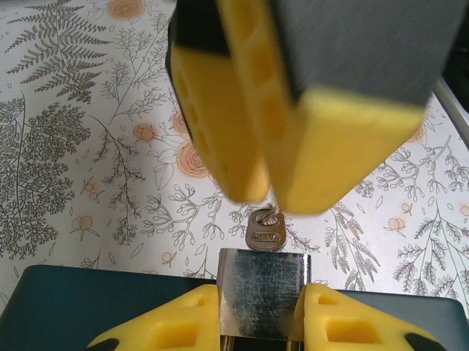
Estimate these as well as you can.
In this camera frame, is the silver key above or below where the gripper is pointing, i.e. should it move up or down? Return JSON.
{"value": "up"}

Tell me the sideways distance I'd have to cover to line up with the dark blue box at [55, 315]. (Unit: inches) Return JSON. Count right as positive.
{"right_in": -2.6}

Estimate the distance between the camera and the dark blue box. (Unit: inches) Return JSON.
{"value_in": 3.9}

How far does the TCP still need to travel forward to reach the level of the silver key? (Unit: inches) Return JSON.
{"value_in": 0.7}

